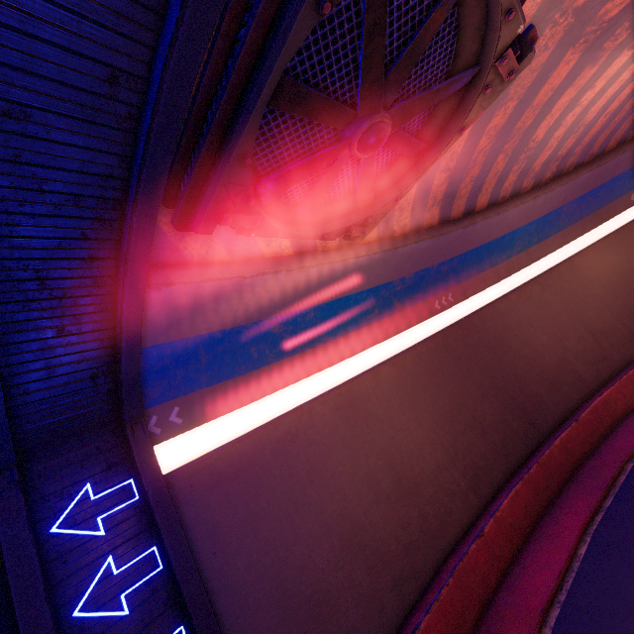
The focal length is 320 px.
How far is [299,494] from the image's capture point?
905 centimetres

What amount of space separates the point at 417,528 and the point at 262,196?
35.8 feet

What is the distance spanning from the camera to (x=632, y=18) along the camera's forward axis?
852 centimetres

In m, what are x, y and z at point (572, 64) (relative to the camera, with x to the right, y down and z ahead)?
(7.45, -7.36, 9.26)

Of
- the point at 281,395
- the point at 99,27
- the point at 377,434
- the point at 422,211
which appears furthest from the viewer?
the point at 422,211

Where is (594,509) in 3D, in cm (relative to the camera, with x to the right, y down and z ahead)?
(927, 642, 1057)

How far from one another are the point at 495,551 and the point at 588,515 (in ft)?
10.8

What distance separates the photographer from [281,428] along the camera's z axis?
32.1 feet

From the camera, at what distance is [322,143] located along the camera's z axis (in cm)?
619

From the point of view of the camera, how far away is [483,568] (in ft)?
32.4

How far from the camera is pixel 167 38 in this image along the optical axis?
140 inches

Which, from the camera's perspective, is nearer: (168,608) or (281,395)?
(168,608)

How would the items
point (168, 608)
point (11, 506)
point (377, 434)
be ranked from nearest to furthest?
point (11, 506) → point (168, 608) → point (377, 434)

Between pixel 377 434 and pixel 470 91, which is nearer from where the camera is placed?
pixel 470 91

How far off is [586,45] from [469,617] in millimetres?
16214

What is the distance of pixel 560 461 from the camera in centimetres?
1312

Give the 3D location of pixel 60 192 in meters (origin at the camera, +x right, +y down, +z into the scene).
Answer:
(-3.58, -1.74, 4.43)

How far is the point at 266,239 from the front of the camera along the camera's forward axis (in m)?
8.49

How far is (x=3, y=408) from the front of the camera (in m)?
5.30

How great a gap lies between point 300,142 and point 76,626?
30.2ft

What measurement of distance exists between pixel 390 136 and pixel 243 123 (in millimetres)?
3736

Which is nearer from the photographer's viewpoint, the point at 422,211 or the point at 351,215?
the point at 351,215

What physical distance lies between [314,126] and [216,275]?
3927 millimetres
